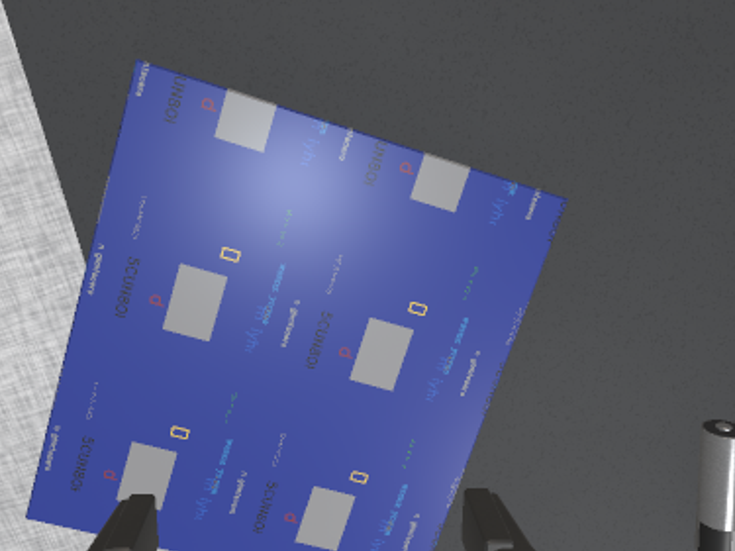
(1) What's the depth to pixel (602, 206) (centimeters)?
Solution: 26.9
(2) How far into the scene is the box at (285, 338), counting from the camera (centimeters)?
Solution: 20.9
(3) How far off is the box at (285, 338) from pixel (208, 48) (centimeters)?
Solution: 11.9
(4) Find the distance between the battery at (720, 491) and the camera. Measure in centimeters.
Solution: 28.9
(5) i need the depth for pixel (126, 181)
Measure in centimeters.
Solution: 19.1
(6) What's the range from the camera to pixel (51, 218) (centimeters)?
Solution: 24.2
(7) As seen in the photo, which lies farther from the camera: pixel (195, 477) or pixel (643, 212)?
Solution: pixel (643, 212)
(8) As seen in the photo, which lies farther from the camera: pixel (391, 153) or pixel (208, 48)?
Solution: pixel (208, 48)
